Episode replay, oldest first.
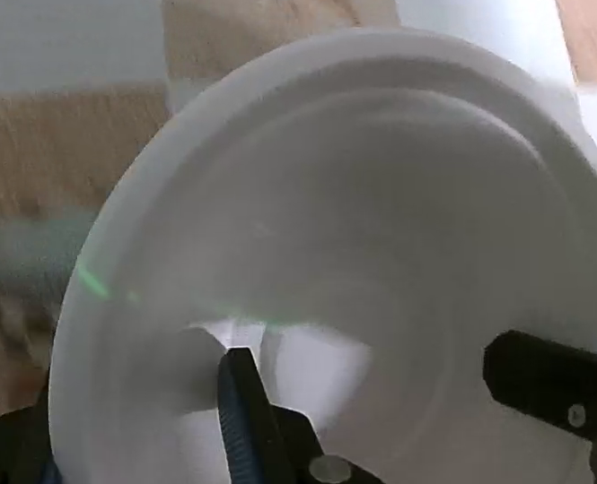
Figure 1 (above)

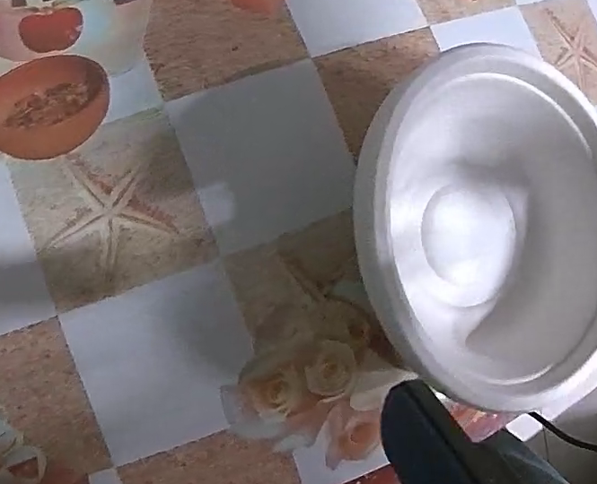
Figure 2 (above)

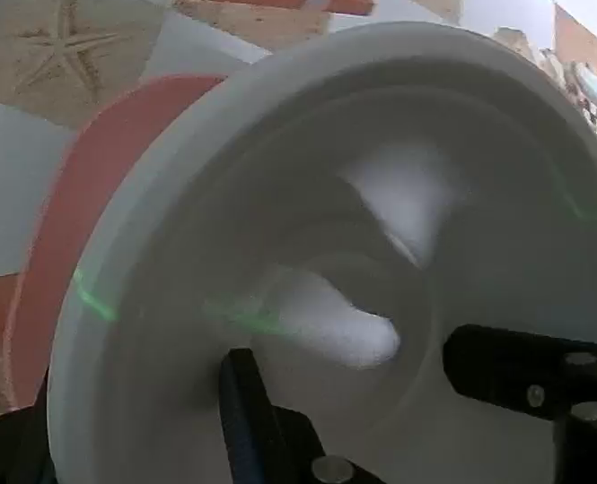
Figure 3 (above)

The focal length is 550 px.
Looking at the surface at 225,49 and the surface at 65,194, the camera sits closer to the surface at 65,194.
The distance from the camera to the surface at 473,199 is 0.144m.
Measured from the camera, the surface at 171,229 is 0.087m away.
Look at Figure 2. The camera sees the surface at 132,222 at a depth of 0.206m.
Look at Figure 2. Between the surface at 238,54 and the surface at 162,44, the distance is 0.032m.
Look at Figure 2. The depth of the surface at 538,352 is 0.213m.
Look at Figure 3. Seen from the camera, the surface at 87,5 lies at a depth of 0.196m.
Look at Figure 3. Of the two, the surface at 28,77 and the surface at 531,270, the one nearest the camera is the surface at 531,270.
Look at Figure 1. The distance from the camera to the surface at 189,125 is 0.093m.
